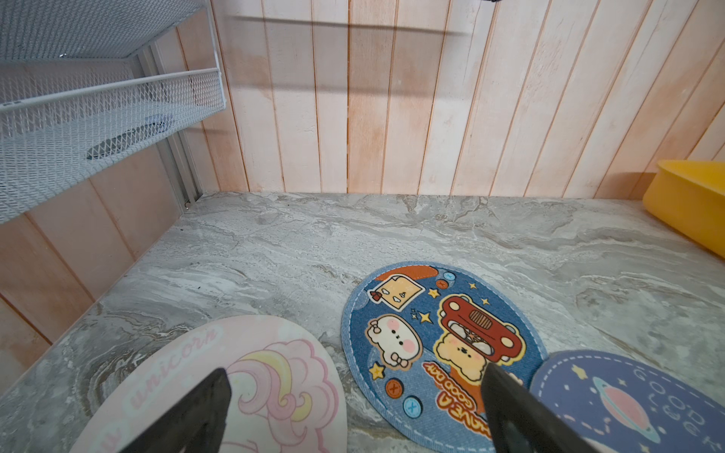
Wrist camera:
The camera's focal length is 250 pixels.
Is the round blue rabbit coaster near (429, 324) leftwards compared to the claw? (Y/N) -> N
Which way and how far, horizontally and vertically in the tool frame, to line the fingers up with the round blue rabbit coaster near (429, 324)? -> 0.069m right, 0.096m down
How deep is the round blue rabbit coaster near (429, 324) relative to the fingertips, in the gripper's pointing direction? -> 0.116m
